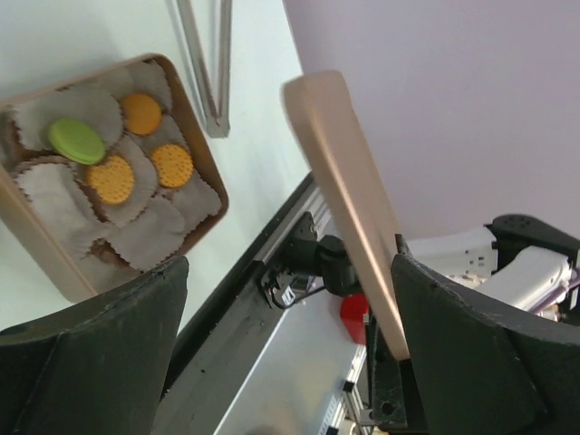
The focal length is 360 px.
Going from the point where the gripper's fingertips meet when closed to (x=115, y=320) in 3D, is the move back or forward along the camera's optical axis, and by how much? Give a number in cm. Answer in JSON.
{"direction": "back", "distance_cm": 6.2}

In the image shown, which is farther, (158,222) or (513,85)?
(513,85)

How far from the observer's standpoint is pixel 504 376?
0.07 m

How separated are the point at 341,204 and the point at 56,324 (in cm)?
13.5

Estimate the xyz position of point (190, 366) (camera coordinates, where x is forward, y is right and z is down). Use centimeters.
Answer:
(44.8, -13.0, 18.6)

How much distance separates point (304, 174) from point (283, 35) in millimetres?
250

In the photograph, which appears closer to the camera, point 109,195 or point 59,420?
point 59,420

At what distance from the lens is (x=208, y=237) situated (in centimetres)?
47.6

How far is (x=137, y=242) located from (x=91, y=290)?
83mm

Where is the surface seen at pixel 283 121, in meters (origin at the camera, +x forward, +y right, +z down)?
(0.622, -0.017, -0.173)

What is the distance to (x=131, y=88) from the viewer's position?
34.7 cm

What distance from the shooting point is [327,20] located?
0.67 m

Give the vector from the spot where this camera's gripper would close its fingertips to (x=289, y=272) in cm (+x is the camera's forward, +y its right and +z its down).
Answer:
(47.8, -0.5, 7.4)

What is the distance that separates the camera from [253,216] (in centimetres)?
55.9

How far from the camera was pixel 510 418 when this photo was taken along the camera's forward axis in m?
0.07

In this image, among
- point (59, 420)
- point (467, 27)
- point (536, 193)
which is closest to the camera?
point (59, 420)

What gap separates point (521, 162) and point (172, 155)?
648mm

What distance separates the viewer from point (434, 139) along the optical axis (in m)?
0.72

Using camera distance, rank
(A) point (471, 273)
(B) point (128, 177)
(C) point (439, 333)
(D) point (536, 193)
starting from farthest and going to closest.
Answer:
(D) point (536, 193) → (A) point (471, 273) → (B) point (128, 177) → (C) point (439, 333)

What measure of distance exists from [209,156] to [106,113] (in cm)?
10.9

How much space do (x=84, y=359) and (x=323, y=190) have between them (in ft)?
0.43

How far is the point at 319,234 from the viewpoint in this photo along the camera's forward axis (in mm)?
733

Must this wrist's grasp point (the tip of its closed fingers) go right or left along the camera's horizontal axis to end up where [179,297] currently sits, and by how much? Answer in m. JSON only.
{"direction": "left", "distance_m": 0.042}

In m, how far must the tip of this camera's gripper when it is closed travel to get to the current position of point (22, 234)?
0.24

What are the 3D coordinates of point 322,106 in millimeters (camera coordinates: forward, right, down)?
(190, 16, -61)

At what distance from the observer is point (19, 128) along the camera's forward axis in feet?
0.88

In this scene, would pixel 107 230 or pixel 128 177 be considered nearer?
pixel 107 230
